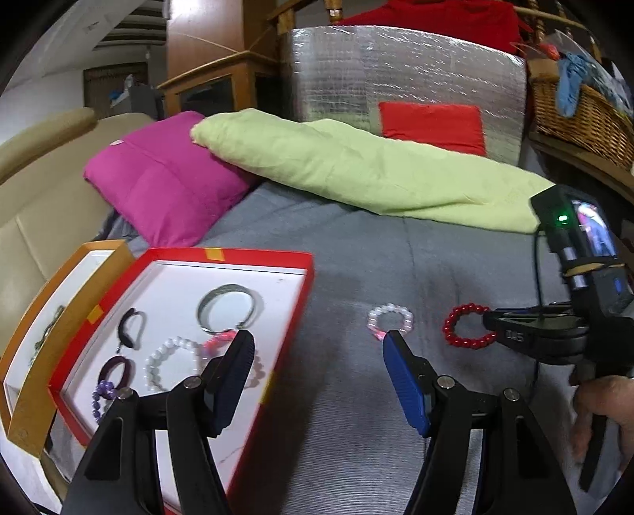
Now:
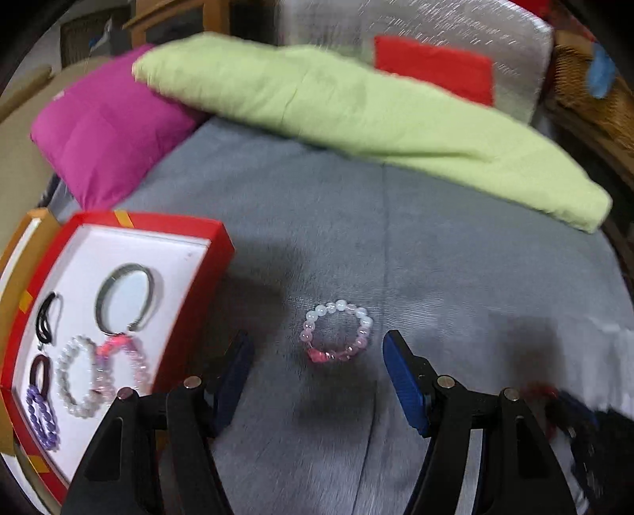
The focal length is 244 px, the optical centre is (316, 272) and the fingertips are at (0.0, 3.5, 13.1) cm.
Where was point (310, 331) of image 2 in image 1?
[374, 322]
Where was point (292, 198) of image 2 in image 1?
[344, 245]
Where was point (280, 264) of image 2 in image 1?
[344, 286]
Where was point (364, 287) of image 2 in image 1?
[403, 296]
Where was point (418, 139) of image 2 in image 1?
[427, 194]
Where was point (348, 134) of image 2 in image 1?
[375, 197]
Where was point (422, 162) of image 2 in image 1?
[432, 212]
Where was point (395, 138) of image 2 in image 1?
[410, 196]
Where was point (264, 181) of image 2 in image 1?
[320, 234]
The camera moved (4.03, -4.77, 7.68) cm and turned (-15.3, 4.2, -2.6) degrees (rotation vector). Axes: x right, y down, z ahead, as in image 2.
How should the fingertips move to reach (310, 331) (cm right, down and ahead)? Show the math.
Same point in image 1: (374, 322)
Lens distortion: small
Without the rotation = (374, 322) rotated by (15.3, -4.2, 2.6) degrees = (354, 258)
Shift in y = 258 - 331 = -73 px
Pixels from centre = 258 - 272 = -14 px
Depth = (focal length * move down - pixels from centre * move ahead) / shift = (244 * (-4.77) - (-14) * 7.68) / (-73) = (-1163.88 - (-107.52)) / (-73) = -1056.36 / (-73) = 14.5 cm
Right of the camera = (x - centre x) * depth / focal length = (310 - 316) * 14.5 / 244 = -0.4 cm
Down from the camera = (y - centre y) * depth / focal length = (331 - 272) * 14.5 / 244 = 3.5 cm
Offset = (right, down, depth) - fingertips = (-0.4, 3.5, 14.5) - (0.0, 3.5, 13.1) = (-0.4, 0.0, 1.4) cm
Between the fingers? maybe
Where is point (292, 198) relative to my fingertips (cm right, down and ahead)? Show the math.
Same point in image 1: (344, 245)
Lens distortion: small
Without the rotation = (344, 245) rotated by (15.3, -4.2, 2.6) degrees = (330, 177)
Shift in x = 330 - 292 = 38 px
Pixels from centre = 330 - 316 = 14 px
Depth = (focal length * move right - pixels from centre * move ahead) / shift = (244 * 4.03 - 14 * 7.68) / 38 = (983.32 - 107.52) / 38 = 875.8 / 38 = 23.0 cm
Right of the camera ~ -2.4 cm
Down from the camera ~ -7.2 cm
Offset = (right, down, depth) - fingertips = (-2.4, -7.2, 23.0) - (0.0, 3.5, 13.1) = (-2.4, -10.7, 9.9) cm
Between the fingers? no
